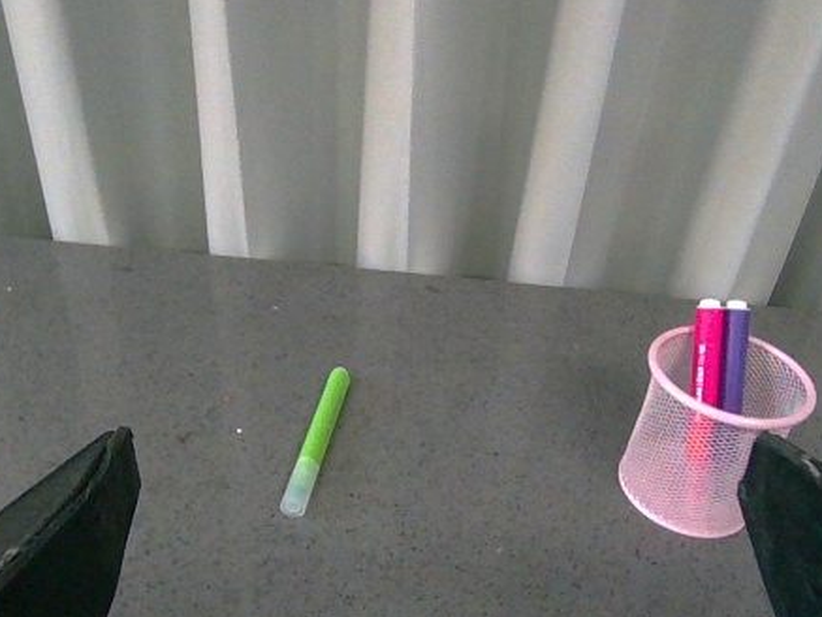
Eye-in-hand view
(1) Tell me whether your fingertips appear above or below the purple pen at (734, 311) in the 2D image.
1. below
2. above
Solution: 1
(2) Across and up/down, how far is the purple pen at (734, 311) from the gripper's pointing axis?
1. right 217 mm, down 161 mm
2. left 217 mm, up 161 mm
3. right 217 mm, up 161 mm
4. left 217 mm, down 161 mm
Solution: 1
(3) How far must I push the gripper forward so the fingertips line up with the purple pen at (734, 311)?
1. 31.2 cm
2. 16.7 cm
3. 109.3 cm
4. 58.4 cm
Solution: 1
